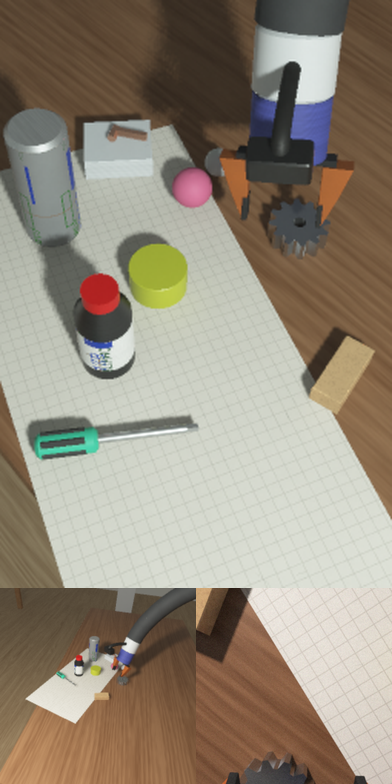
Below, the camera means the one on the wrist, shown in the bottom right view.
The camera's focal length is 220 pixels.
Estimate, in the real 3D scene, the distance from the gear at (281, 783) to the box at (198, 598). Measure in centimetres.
approximately 14.0cm
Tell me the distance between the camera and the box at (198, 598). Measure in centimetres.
approximately 15.4cm
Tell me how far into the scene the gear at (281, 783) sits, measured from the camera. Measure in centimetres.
approximately 15.3cm
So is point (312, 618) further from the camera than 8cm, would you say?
yes
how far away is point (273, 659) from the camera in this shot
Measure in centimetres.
approximately 17.2cm
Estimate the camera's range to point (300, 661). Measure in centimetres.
approximately 17.0cm
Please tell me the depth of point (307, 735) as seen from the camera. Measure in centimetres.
approximately 17.1cm
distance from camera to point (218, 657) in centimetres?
approximately 17.5cm
